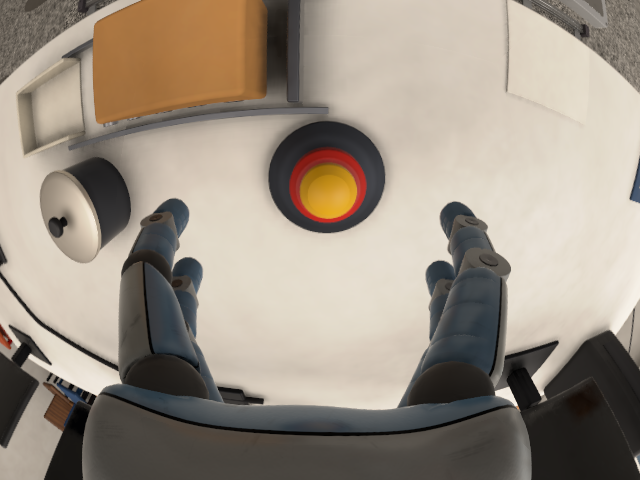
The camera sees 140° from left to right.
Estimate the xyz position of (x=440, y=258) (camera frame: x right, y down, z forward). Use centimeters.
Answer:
(16.4, 2.5, 32.8)

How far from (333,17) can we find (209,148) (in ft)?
0.627

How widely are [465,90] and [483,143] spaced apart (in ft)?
0.218

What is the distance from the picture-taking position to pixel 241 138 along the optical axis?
25.4 centimetres

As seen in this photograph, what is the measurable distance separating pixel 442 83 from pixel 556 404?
0.749 metres

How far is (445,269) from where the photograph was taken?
0.435 feet

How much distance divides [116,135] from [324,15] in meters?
0.269

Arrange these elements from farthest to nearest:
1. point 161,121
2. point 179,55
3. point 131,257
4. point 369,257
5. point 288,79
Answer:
point 369,257 > point 161,121 > point 288,79 > point 179,55 > point 131,257

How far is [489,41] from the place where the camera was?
0.624ft

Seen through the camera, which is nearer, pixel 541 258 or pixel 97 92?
pixel 97 92

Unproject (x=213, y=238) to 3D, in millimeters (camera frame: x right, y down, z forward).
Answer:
(-135, -2, 312)

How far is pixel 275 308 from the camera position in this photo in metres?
0.368

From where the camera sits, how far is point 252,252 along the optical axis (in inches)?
12.66

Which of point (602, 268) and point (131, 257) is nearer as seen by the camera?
point (131, 257)

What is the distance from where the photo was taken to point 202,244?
0.316 metres

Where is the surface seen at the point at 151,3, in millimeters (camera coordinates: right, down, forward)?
(-113, -159, 97)

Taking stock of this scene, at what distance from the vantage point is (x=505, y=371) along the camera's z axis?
48.3 cm

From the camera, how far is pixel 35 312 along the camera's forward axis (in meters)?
0.431

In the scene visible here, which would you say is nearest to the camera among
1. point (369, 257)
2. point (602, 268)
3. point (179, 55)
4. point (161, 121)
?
point (179, 55)

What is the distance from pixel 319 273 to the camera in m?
0.338

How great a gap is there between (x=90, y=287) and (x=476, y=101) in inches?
26.80

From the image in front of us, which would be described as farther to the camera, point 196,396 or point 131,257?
point 131,257

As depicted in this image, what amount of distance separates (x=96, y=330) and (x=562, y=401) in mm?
1158
